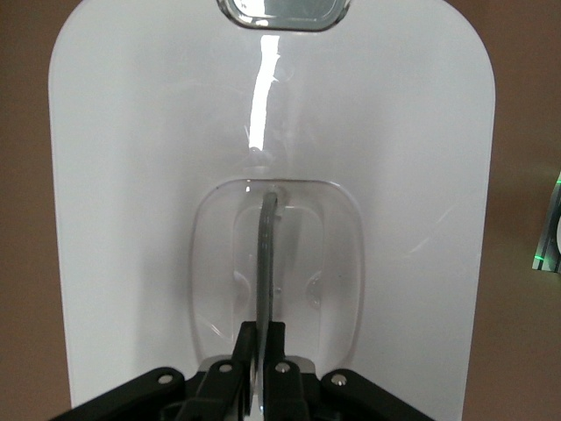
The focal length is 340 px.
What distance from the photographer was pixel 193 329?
0.642ft

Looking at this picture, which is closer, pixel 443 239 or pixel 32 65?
pixel 443 239

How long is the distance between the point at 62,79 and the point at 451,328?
25.7cm

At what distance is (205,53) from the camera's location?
0.578 feet

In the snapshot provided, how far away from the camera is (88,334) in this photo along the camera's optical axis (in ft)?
0.63

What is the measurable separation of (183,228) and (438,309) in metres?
0.16

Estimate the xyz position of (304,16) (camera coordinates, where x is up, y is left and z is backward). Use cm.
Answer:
(10.5, -1.1, -17.9)

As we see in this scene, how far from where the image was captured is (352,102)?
0.18m

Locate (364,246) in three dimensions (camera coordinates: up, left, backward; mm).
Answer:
(-19, -47, -198)

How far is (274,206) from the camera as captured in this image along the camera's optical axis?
170mm

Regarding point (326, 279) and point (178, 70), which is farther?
point (326, 279)

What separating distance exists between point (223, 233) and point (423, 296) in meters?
0.12

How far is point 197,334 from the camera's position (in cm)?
19.6

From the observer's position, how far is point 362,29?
0.18 meters

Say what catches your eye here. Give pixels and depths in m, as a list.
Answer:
- lid (226, 254): 0.192 m

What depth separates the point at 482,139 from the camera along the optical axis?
0.621 feet

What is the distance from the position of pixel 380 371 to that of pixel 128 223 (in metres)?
0.17
